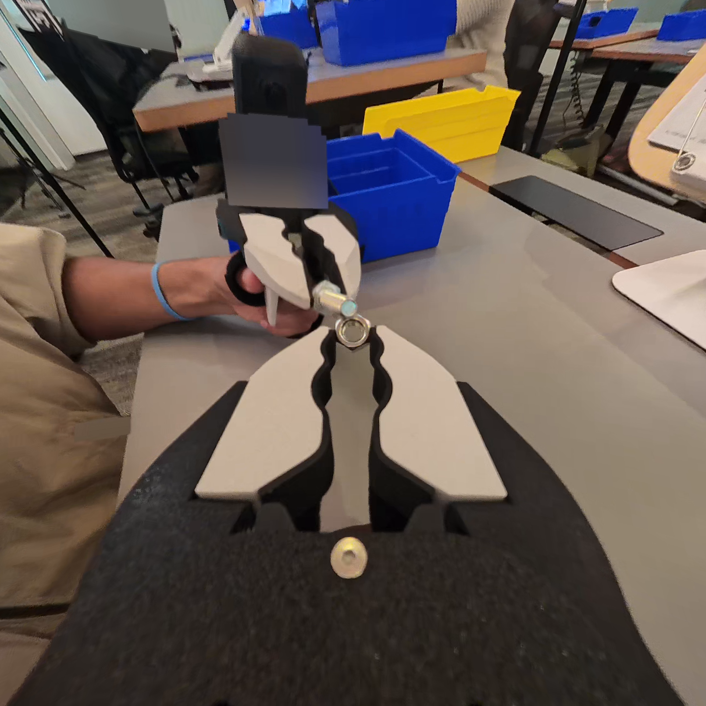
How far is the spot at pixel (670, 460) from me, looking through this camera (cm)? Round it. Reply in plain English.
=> Seen from the camera, the spot at pixel (670, 460) lies at a depth of 22 cm.
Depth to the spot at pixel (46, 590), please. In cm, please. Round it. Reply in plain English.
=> In this image, the depth of the spot at pixel (46, 590) is roughly 22 cm.
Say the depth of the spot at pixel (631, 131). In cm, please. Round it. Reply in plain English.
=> Looking through the camera, the spot at pixel (631, 131) is about 267 cm away.
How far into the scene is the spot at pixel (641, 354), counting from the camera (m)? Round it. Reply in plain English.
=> In this image, the depth of the spot at pixel (641, 354) is roughly 0.28 m.
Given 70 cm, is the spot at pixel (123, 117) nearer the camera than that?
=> no
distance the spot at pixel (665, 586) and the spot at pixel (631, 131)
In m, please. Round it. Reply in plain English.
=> From the spot at pixel (665, 586) to the spot at pixel (631, 131) it is 4.02 m.
